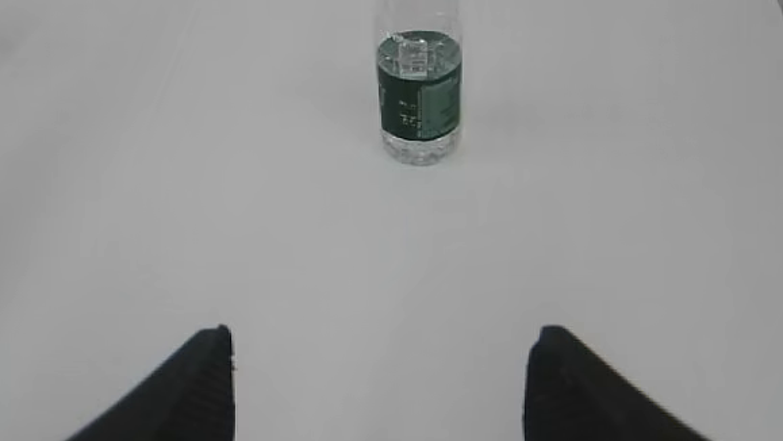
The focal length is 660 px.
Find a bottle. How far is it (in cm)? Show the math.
Location: (419, 31)
Endpoints: (376, 39), (460, 35)
Size in the image = √((460 - 376)² + (39 - 35)²) = 84 px
Real size ≈ 5.6 cm
Distance = focal length × real size / size in the image = 660 × 5.6 / 84 = 44.0 cm
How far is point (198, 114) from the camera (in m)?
0.543
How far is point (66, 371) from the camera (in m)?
0.393
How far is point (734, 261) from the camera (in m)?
0.426
